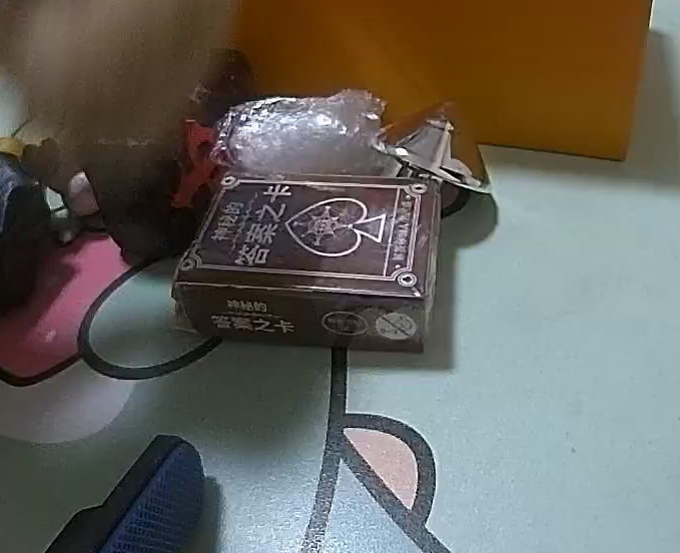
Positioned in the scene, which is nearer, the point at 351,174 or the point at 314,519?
the point at 314,519

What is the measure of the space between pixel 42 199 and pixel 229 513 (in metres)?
0.114

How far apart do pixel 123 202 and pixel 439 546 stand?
0.396 ft

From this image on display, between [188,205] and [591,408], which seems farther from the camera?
[188,205]

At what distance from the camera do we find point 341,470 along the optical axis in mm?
121

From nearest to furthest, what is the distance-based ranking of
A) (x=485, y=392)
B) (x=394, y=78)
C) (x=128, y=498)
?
(x=128, y=498), (x=485, y=392), (x=394, y=78)

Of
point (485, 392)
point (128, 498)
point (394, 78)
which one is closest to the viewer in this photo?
point (128, 498)

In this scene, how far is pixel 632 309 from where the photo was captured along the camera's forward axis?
5.26 inches

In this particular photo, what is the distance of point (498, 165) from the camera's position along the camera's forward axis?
0.181 meters

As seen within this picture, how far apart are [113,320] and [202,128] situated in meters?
0.059

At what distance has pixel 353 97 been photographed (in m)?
0.172

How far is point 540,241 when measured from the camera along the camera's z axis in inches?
6.09

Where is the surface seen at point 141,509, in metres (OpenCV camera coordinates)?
(-0.033, 0.037, 0.091)

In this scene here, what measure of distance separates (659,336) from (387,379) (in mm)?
64

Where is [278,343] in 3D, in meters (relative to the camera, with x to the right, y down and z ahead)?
(-0.015, 0.016, 0.148)

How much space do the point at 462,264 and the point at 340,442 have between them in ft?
0.187

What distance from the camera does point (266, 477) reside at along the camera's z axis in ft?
0.403

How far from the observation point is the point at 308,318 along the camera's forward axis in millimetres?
139

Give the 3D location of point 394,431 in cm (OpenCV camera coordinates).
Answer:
(1.1, 3.2, 12.5)

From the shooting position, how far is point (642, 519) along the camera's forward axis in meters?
0.098

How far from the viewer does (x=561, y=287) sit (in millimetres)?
142

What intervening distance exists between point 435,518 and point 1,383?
12.6 cm

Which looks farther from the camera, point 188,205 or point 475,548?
point 188,205
